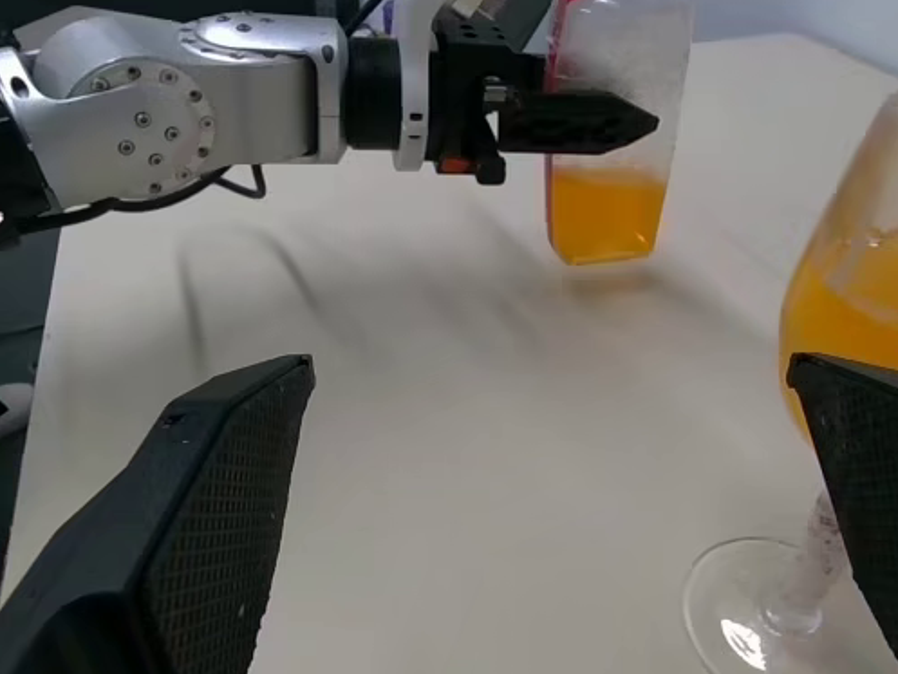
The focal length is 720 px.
the drink at pixel x=604, y=208_width - 5.9 cm.
sensor-to-bottle distance - 30.0 cm.
